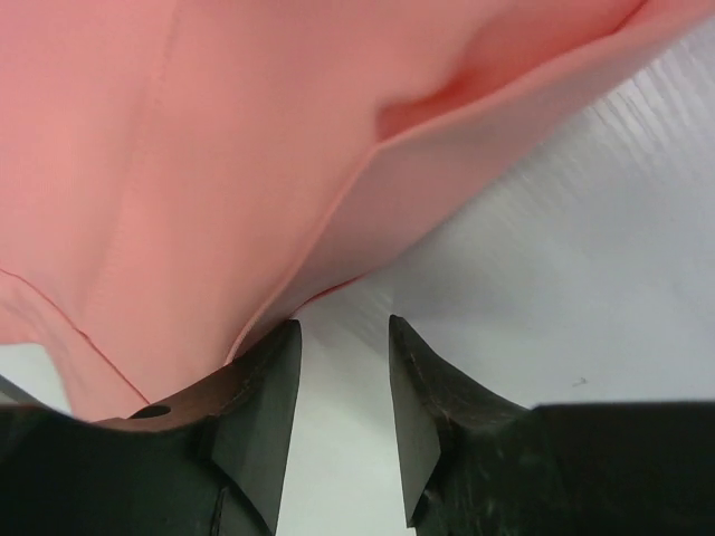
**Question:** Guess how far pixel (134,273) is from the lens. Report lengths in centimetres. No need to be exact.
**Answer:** The distance from the camera to pixel (134,273) is 17 cm.

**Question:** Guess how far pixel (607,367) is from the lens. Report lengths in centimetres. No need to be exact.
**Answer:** The distance from the camera to pixel (607,367) is 14 cm.

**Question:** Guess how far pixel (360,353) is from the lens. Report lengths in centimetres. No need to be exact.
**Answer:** The distance from the camera to pixel (360,353) is 17 cm.

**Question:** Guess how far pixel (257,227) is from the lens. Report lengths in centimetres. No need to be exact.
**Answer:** The distance from the camera to pixel (257,227) is 14 cm.

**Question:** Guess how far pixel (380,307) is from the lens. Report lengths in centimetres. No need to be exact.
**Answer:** The distance from the camera to pixel (380,307) is 15 cm.

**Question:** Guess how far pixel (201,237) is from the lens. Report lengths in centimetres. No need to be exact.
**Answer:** The distance from the camera to pixel (201,237) is 15 cm.

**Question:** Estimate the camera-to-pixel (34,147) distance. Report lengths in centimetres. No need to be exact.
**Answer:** In this image, the depth of pixel (34,147) is roughly 15 cm.

